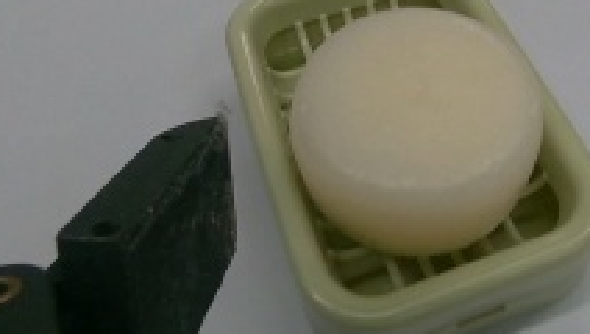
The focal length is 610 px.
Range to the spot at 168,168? 3.3 in
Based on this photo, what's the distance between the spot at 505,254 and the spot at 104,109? 6.1 in
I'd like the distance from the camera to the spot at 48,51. 9.9 in
